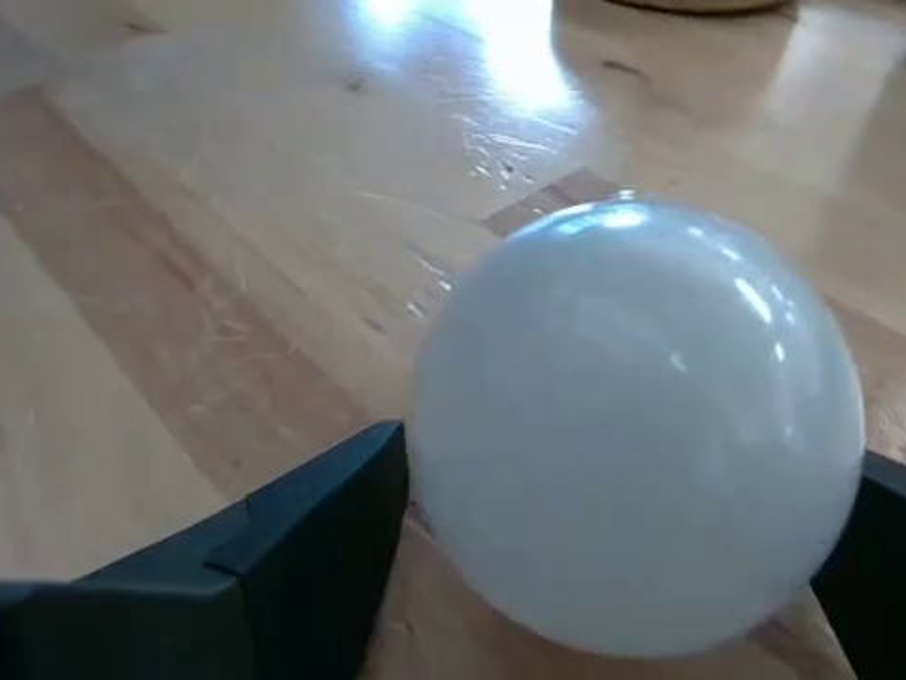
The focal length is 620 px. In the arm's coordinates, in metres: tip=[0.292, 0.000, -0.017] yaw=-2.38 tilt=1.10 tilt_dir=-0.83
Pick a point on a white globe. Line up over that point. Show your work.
White globe: at (633, 431)
Spot straight below the gripper: (593, 447)
Offset right in the picture ≈ -0.001 m
Offset up in the picture ≈ -0.020 m (as if seen from straight overhead; perspective puts the point's pixel above the landing spot)
Picture right, in the arm's axes = (cos(yaw), sin(yaw)) = (cos(-2.38), sin(-2.38)) = (-0.724, -0.690)
Picture up, in the arm's axes = (-sin(yaw), cos(yaw)) = (0.690, -0.724)
Move = offset right × picture right + offset up × picture up = -0.001 × (-0.724, -0.690) + (-0.020) × (0.690, -0.724) = (-0.013, 0.015) m
Target = tip + move = (0.292, 0.000) + (-0.013, 0.015) = (0.279, 0.015) m
Distance to move = √((-0.013)² + 0.015²) = 0.01985 m
Lined up already (within 0.02 m)? 0.01985 < 0.02, so yes
